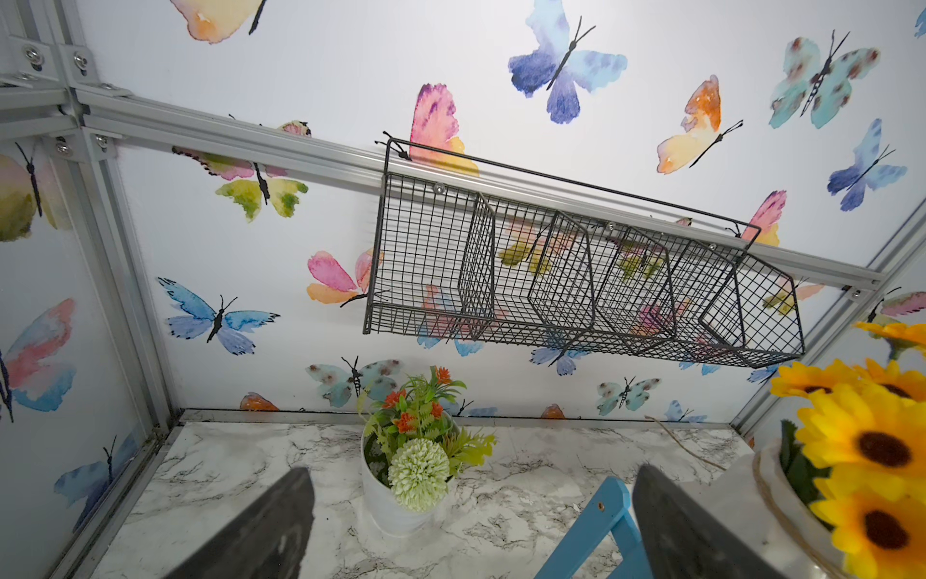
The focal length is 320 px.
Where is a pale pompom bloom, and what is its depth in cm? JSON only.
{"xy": [419, 469], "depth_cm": 33.3}
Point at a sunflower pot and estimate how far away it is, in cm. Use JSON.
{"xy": [750, 499], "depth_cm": 18.3}
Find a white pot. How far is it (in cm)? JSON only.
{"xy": [397, 521], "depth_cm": 39.3}
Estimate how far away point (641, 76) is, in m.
0.392
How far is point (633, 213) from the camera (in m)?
0.464
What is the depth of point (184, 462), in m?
0.433
